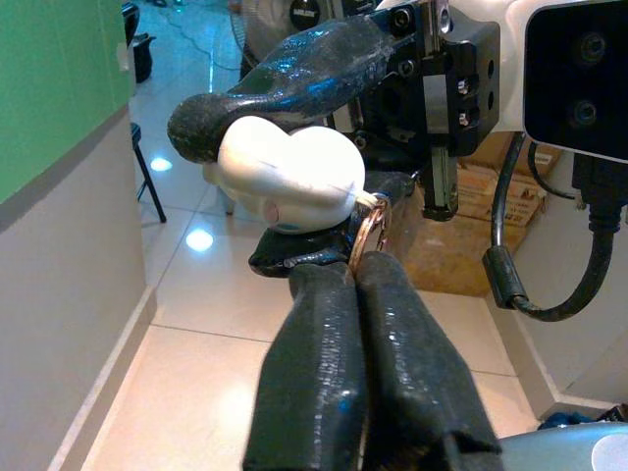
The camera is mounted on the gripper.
Q: How much distance separates the camera from the point at 513,368? Tell me briefly.
A: That's 118.2 cm.
Q: Tell me the distance from the viewpoint to the point at 76,185. Tell me briefly.
A: The camera is 63.6 cm from the point at 76,185.
Q: From where this photo was taken, how far away is the point at 364,46? Tell me briefly.
A: About 11.1 cm.
Q: Say which is more distant from the camera: the point at 340,26 or the point at 315,294. Tell me briefly.
A: That would be the point at 340,26.
Q: Which of the two, the point at 258,93 or the point at 604,236, is further from the camera? Tell me briefly.
A: the point at 604,236
Q: How far is the point at 76,185 away from the point at 315,294? Tell me briefly.
A: Around 68.7 cm, point to point.
Q: Checking: how far is the point at 364,46 from the point at 340,26? Tell me briefly.
A: Estimated: 0.8 cm.
